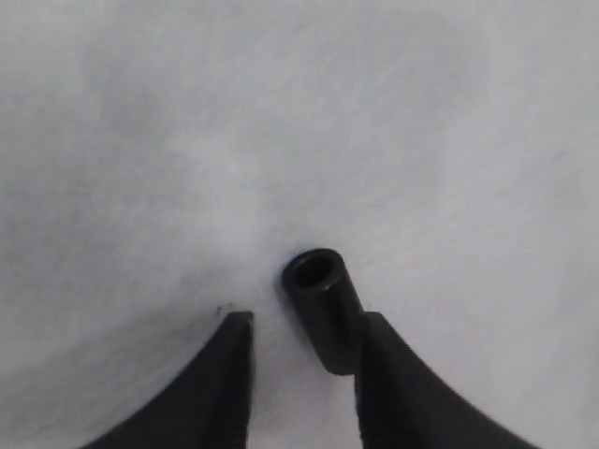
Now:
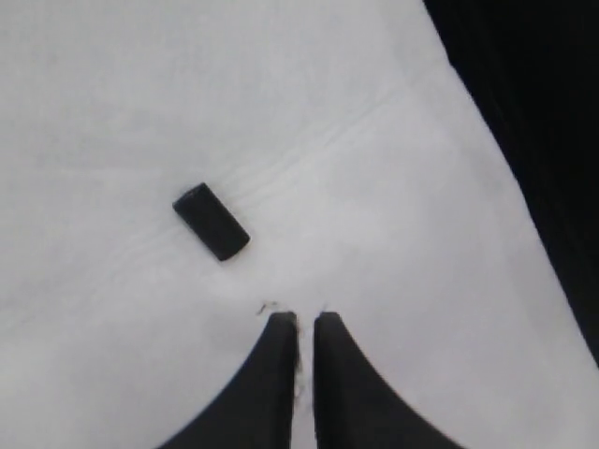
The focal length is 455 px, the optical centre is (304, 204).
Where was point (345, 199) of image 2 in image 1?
[486, 253]
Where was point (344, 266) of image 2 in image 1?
[452, 334]
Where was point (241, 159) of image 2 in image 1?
[385, 187]
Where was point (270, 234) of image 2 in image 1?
[383, 293]
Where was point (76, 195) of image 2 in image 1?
[121, 223]
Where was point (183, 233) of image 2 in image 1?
[273, 288]
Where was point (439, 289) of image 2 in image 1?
[532, 359]
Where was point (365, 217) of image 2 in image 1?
[497, 277]
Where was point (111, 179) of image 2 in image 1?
[187, 200]
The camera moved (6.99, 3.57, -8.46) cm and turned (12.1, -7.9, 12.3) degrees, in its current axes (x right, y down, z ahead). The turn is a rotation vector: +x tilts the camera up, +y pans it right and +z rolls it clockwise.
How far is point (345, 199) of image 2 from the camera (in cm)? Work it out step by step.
In image 1: (486, 253)
Lens distortion: small
Corrected for the turn = (486, 253) rotated by (-12.1, 7.9, -12.3) degrees = (590, 308)
Disparity in x = 590 - 345 = 245 px
Pixels from centre = 590 - 304 = 286 px
Depth = (focal length × move right - pixels from centre × move ahead) / disparity = (455 × 6.99 - 286 × (-8.46)) / 245 = (3180.45 - (-2419.56)) / 245 = 5600.01 / 245 = 22.9 cm
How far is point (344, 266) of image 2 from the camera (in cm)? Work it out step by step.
In image 1: (452, 334)
Lens distortion: small
Corrected for the turn = (452, 334) rotated by (-12.1, 7.9, -12.3) degrees = (581, 410)
Disparity in x = 581 - 344 = 237 px
Pixels from centre = 581 - 304 = 277 px
Depth = (focal length × move right - pixels from centre × move ahead) / disparity = (455 × 6.99 - 277 × (-8.46)) / 237 = (3180.45 - (-2343.42)) / 237 = 5523.87 / 237 = 23.3 cm
